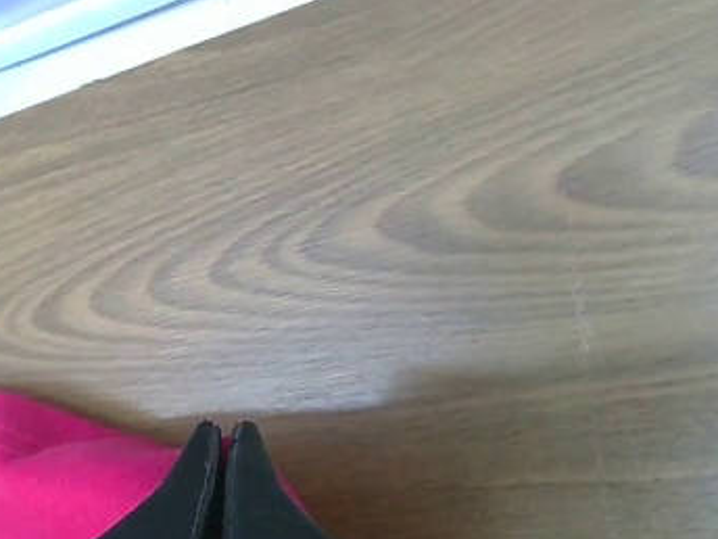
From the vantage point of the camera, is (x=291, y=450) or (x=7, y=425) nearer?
(x=291, y=450)

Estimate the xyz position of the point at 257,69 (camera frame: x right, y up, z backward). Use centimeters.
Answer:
(-2.7, 5.1, -21.5)

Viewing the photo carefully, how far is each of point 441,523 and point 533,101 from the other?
98mm

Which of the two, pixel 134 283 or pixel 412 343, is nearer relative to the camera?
pixel 412 343

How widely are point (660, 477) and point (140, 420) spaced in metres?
0.130

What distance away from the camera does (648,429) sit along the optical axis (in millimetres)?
178

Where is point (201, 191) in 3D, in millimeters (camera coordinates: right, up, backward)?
(-42, 21, -218)

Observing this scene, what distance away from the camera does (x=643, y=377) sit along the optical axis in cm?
17.9

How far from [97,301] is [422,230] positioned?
3.74 inches

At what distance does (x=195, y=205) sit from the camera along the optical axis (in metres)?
0.218

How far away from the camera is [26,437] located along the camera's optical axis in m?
0.223

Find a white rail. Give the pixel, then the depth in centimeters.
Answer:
[111,15], 23.1 centimeters

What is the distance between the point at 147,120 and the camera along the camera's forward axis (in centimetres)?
22.5

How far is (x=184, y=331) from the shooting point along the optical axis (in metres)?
0.216

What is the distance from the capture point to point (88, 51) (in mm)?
234

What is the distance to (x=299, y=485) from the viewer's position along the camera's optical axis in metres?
0.202

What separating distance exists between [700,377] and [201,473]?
11.1cm

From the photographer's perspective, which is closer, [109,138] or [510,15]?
[510,15]
